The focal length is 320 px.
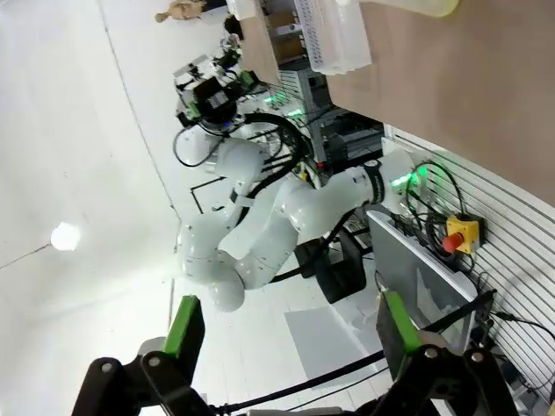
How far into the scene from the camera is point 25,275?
406.4cm

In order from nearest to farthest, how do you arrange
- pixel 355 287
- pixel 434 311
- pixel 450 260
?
pixel 450 260 → pixel 434 311 → pixel 355 287

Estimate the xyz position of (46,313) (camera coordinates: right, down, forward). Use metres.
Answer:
(-3.264, 1.472, 3.442)

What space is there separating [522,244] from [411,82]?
0.399 m

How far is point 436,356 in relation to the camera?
0.304ft

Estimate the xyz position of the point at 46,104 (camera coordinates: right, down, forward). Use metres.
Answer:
(-3.517, -1.585, 3.730)

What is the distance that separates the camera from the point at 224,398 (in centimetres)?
210.1

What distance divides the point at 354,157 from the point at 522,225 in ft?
5.599

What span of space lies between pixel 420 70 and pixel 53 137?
509.8cm

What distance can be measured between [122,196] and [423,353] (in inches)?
203.17

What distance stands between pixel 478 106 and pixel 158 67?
4821mm

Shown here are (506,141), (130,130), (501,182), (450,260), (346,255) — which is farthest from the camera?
(130,130)

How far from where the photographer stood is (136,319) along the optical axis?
127.70 inches

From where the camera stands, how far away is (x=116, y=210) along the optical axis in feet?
15.193

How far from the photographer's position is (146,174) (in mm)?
4632

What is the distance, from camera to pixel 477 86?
0.367 meters

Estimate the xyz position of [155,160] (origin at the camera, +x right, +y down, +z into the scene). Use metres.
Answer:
(-1.882, -0.745, 4.630)

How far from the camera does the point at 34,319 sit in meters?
3.357

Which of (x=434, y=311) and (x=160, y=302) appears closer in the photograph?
(x=434, y=311)

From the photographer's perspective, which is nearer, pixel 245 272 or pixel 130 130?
pixel 245 272

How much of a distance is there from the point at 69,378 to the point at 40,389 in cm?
44.4

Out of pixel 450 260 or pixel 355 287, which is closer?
pixel 450 260

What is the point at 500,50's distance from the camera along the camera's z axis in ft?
0.967
